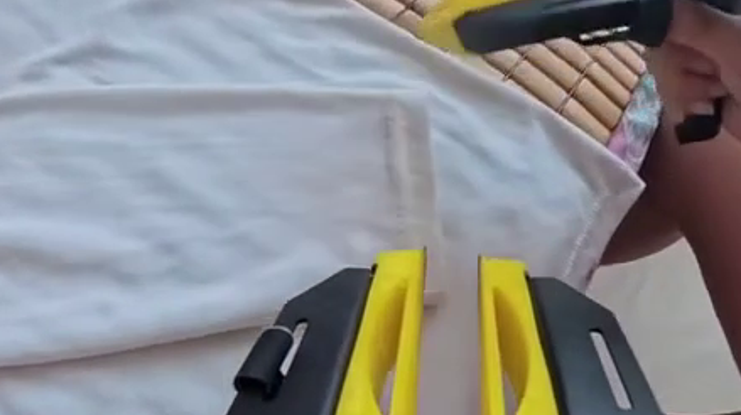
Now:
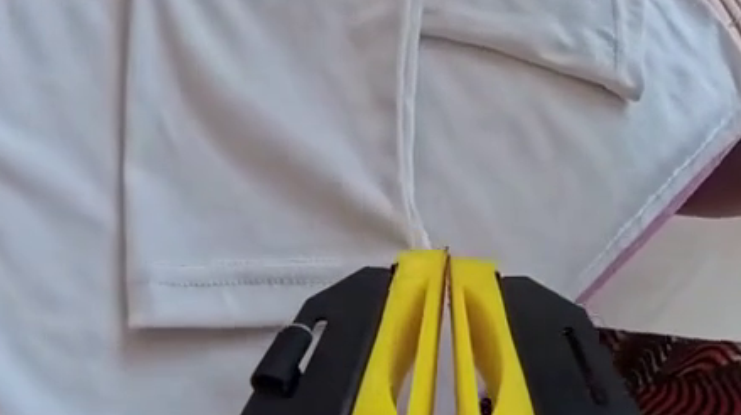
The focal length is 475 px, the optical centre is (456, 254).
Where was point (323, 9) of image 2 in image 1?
[62, 365]
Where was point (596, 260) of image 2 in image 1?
out of view
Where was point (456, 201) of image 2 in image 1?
out of view
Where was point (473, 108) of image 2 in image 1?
out of view
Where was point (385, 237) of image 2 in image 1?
out of view
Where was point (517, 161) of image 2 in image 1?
out of view
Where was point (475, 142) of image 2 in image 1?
out of view
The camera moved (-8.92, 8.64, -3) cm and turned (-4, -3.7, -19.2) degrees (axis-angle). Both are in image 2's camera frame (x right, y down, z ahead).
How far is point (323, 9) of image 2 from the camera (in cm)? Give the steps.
Match in image 1: (62, 365)
Lens distortion: too large to triangulate
Depth by eye: about 18.3 cm
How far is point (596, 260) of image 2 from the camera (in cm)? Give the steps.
Match in image 1: out of view, so can't triangulate
Depth by eye: about 21.8 cm
